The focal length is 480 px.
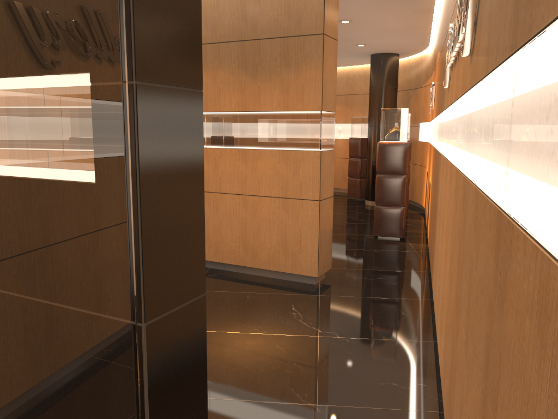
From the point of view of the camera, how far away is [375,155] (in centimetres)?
1071

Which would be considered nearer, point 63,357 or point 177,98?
point 63,357

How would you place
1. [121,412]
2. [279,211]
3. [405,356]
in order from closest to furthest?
1. [121,412]
2. [405,356]
3. [279,211]

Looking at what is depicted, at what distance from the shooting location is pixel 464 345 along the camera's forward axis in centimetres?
192

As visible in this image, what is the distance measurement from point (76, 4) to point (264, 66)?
385cm

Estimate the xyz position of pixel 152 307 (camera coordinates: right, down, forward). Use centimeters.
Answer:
(-48, 37, 183)

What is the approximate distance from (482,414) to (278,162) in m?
4.00

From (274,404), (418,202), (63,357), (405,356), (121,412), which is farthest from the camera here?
(418,202)

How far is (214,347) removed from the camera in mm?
3724

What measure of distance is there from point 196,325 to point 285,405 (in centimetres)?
116

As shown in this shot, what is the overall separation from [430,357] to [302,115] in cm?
265

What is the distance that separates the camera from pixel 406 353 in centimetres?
366

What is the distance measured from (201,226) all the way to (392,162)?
5670 millimetres

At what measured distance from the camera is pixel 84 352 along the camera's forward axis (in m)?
1.52

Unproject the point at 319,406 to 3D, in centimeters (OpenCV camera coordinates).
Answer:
(25, 120, 294)

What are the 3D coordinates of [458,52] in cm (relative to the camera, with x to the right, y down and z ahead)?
(111, -98, 300)

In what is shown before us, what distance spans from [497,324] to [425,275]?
15.0ft

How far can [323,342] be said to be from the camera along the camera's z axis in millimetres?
3830

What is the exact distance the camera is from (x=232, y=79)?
17.4 feet

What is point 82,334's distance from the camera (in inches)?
59.2

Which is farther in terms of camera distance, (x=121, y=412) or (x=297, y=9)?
(x=297, y=9)

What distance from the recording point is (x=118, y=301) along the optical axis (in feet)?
5.51
